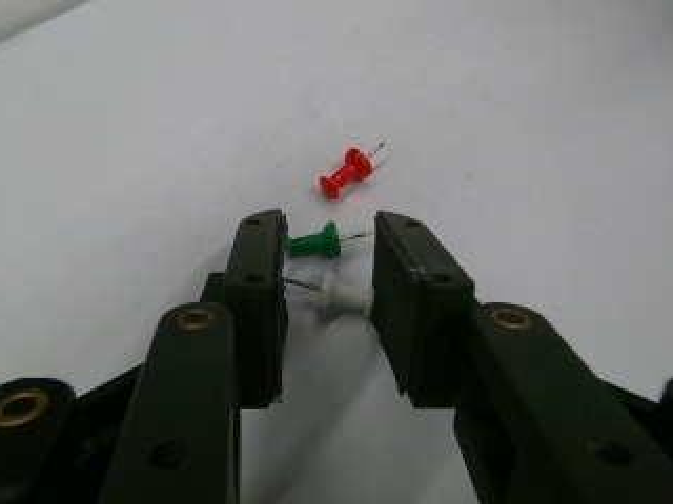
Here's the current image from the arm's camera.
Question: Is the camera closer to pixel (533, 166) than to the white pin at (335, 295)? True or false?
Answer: False

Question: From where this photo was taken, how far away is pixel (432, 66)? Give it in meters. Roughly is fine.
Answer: 0.15 meters

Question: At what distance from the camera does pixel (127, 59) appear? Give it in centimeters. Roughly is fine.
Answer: 14 centimeters

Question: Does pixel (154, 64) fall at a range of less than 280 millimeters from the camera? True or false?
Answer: True

